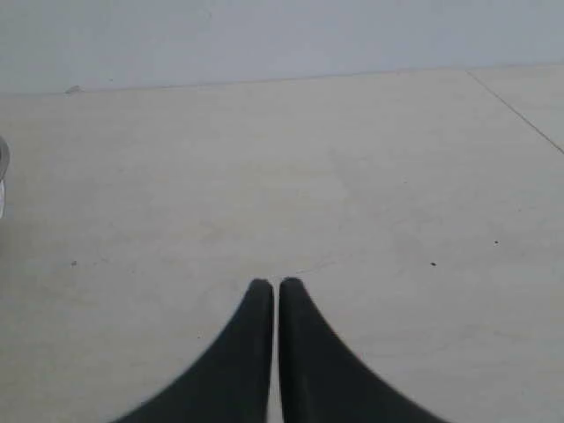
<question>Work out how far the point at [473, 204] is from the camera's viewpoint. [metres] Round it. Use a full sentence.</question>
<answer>From the lens, the point at [473, 204] is about 0.41 metres away.</answer>
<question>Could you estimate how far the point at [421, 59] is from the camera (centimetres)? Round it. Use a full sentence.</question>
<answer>The depth of the point at [421, 59] is 67 centimetres.</answer>
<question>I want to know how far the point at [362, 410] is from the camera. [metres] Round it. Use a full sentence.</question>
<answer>The camera sees the point at [362, 410] at a depth of 0.06 metres.</answer>
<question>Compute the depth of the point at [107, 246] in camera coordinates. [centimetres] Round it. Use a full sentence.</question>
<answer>The depth of the point at [107, 246] is 37 centimetres.</answer>
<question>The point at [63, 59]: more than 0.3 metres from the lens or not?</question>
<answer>Yes.</answer>
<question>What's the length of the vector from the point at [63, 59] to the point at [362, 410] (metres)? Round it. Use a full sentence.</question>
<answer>The point at [362, 410] lies at a distance from the point at [63, 59] of about 0.67 metres.</answer>
